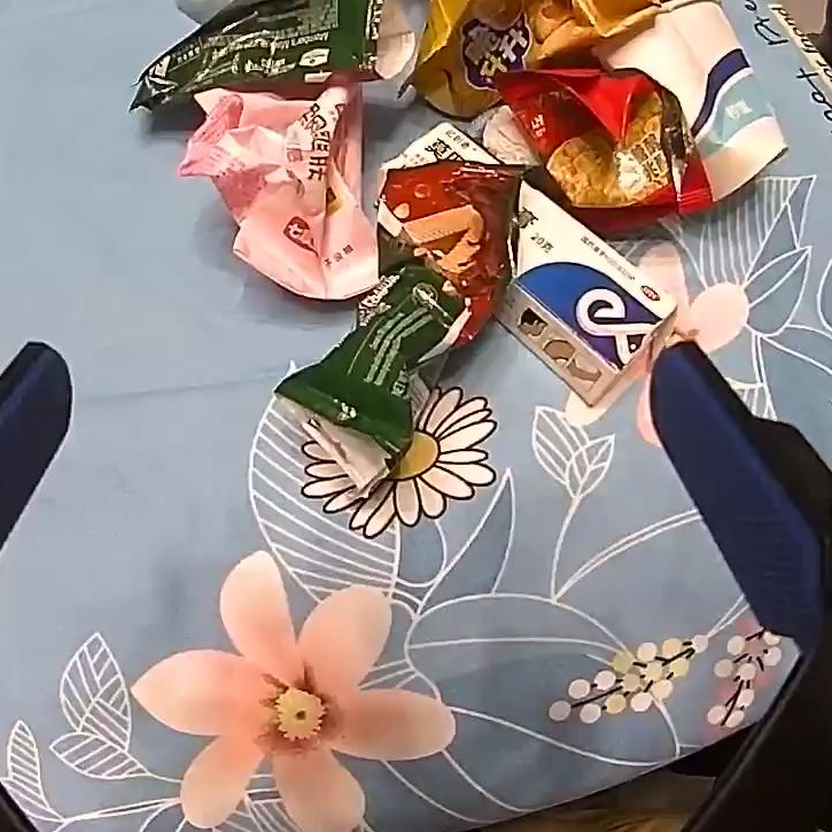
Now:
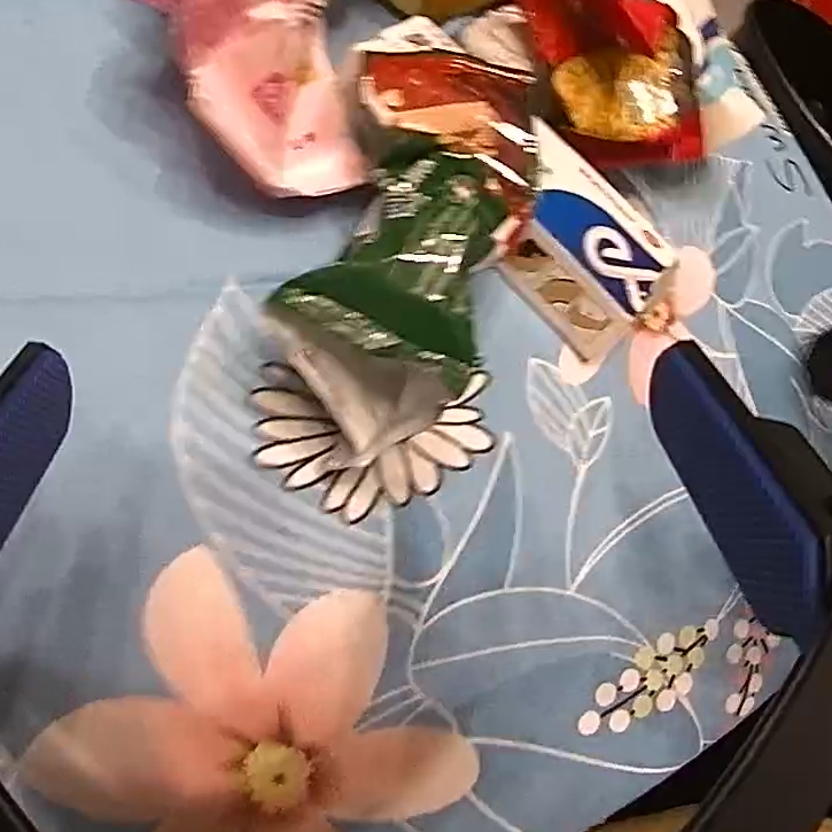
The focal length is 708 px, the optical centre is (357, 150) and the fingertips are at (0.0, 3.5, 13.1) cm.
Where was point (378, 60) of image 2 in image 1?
[394, 177]
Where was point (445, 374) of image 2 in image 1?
[385, 438]
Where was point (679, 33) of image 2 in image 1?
[667, 95]
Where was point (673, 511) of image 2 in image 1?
[665, 537]
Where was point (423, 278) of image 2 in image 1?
[372, 369]
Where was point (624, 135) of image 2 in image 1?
[621, 202]
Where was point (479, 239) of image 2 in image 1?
[430, 332]
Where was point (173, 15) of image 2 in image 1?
[218, 188]
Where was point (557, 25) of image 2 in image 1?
[543, 118]
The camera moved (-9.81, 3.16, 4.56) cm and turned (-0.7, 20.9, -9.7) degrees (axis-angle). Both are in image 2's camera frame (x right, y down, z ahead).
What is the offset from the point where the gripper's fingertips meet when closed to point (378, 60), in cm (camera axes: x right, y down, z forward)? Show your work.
Match in image 1: (394, 177)
Lens distortion: small
With the camera's turn undone = (394, 177) rotated by (0.7, -20.9, 9.7) degrees = (125, 153)
Disparity in x = 125 − 378 = -253 px
Pixels from centre = 125 − 357 = -232 px
Depth = (focal length × move right − pixels from centre × move ahead) / disparity = (708 × (-9.81) − (-232) × 4.56) / (-253) = (-6945.48 − (-1057.92)) / (-253) = -5887.56 / (-253) = 23.3 cm
Right of the camera = (x − centre x) × depth / focal length = (378 − 357) × 23.3 / 708 = 0.7 cm
Down from the camera = (y − centre y) × depth / focal length = (60 − 150) × 23.3 / 708 = -3.0 cm
Offset = (right, down, depth) − fingertips = (0.7, -3.0, 23.3) − (0.0, 3.5, 13.1) = (0.7, -6.5, 10.2) cm
Between the fingers? no
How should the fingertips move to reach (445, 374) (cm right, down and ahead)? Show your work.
Match in image 1: (385, 438)
Lens distortion: large, but it mostly cancels out here
With the camera's turn undone = (385, 438) rotated by (0.7, -20.9, 9.7) degrees = (67, 425)
Disparity in x = 67 − 445 = -378 px
Pixels from centre = 67 − 357 = -290 px
Depth = (focal length × move right − pixels from centre × move ahead) / disparity = (708 × (-9.81) − (-290) × 4.56) / (-378) = (-6945.48 − (-1322.4)) / (-378) = -5623.08 / (-378) = 14.9 cm
Right of the camera ≈ 1.9 cm
Down from the camera ≈ 4.9 cm
Offset = (right, down, depth) − fingertips = (1.9, 4.9, 14.9) − (0.0, 3.5, 13.1) = (1.9, 1.4, 1.8) cm
Between the fingers? no
